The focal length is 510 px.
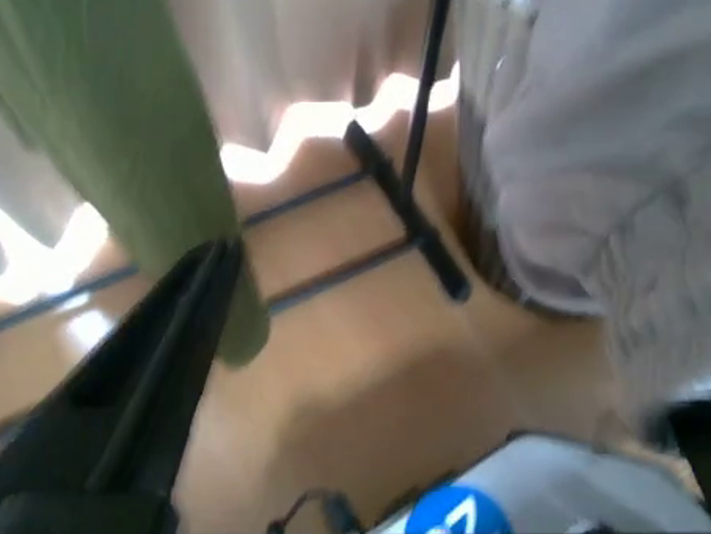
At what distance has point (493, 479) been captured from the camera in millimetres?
463

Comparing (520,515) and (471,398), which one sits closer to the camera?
(520,515)

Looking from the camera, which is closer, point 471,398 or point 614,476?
point 614,476

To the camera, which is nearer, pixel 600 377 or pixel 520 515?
pixel 520 515

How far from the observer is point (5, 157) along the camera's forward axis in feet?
2.254

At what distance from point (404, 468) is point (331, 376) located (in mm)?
168

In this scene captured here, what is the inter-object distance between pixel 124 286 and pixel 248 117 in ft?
1.087

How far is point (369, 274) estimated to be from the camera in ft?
2.775

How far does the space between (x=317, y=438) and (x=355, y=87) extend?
0.594 m

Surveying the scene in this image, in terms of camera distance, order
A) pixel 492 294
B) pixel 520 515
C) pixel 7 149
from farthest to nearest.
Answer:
pixel 492 294, pixel 7 149, pixel 520 515

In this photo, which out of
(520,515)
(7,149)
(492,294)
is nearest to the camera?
(520,515)

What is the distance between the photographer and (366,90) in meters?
0.936

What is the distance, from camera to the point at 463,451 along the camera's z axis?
0.742 metres

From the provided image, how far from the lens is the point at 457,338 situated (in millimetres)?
808

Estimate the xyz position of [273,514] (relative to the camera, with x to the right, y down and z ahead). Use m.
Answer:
(-0.108, 0.333, 0.698)

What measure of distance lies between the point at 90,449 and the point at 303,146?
0.888 m

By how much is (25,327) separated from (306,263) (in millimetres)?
428

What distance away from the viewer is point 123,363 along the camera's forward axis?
0.118 metres

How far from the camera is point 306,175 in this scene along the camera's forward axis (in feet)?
3.050

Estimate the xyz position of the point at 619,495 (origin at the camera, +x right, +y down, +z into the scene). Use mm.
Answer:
(246, 213, 461)

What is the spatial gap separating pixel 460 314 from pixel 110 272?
557mm

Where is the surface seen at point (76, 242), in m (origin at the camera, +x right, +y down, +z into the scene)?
(-0.442, -0.039, 0.849)

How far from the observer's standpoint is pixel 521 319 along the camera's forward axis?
0.826 meters
